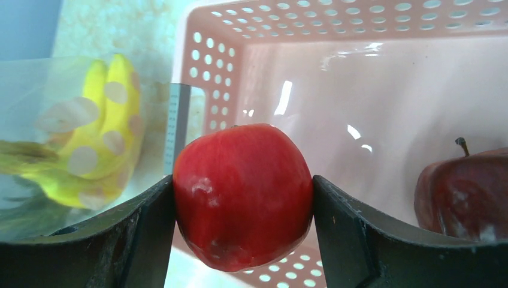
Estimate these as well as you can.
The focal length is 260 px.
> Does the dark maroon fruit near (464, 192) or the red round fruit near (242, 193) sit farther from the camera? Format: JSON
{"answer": "dark maroon fruit"}
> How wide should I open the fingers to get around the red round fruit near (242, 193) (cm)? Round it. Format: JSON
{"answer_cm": 7}
